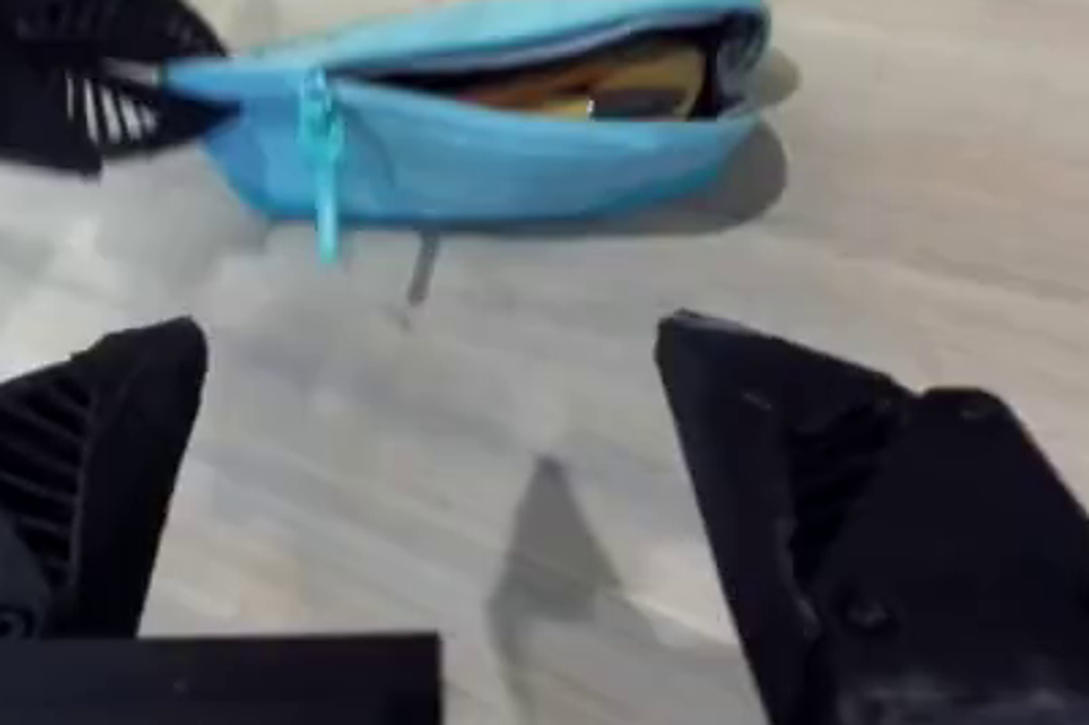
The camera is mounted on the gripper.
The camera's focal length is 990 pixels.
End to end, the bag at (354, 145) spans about 21.1 cm.
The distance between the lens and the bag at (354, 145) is 36.5 cm.
